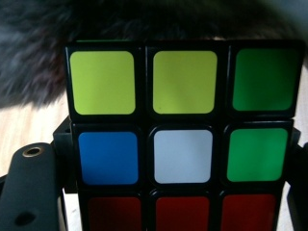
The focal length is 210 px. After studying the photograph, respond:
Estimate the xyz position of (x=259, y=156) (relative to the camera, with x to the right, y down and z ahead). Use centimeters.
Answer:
(3.3, 1.3, 6.6)

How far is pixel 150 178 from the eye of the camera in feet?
0.225

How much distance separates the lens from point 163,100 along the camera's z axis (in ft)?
0.207

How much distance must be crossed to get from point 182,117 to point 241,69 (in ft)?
0.072

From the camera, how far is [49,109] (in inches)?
7.44

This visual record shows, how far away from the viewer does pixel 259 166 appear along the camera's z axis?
2.63 inches

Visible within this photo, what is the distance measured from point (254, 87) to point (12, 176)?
7.4 centimetres

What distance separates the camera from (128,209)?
7.1 centimetres

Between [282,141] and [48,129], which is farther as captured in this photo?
[48,129]

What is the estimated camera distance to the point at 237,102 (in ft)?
0.206

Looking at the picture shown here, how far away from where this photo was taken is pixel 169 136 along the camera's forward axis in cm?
6.6

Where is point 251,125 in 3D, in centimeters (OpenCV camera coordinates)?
(3.0, 0.3, 6.4)

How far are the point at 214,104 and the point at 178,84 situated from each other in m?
0.012

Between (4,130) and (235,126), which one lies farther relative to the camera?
(4,130)

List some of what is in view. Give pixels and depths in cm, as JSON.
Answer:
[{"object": "puzzle cube", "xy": [182, 130], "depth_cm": 6.5}]

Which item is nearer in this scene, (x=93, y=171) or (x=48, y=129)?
(x=93, y=171)

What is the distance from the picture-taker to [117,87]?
0.062 metres
